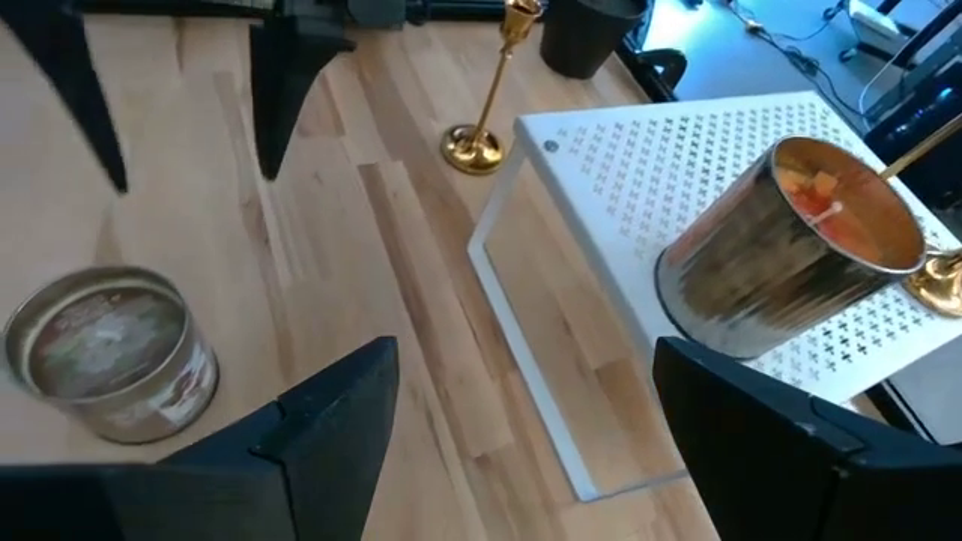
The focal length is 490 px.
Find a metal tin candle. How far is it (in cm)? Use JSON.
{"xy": [806, 239], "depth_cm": 19.0}
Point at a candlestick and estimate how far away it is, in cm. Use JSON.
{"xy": [472, 149], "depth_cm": 49.2}
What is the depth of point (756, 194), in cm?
20.6
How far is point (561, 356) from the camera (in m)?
0.409
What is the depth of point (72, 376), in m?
0.244
